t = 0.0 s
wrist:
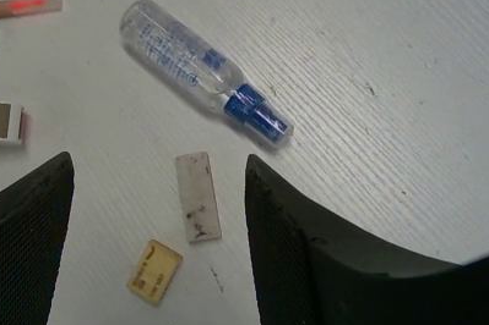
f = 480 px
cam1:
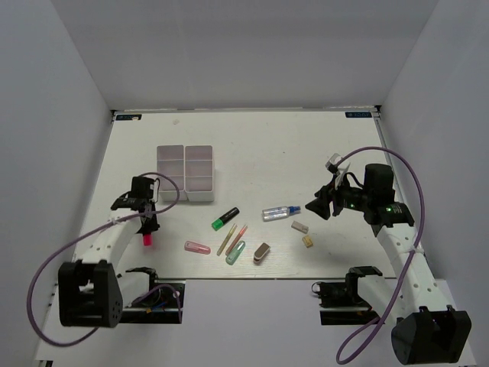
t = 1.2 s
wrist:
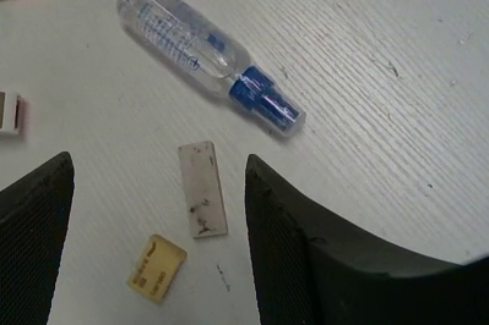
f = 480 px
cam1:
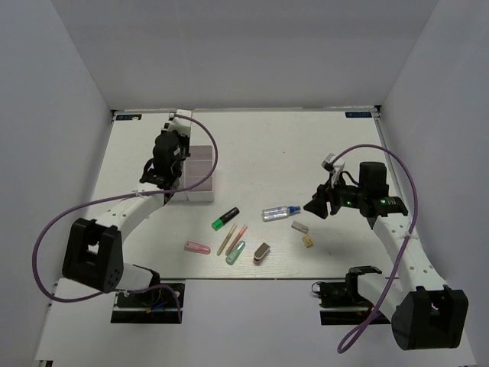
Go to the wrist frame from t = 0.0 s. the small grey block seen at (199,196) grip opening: 2.2 cm.
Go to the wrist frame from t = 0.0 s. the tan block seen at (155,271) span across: 2.2 cm.
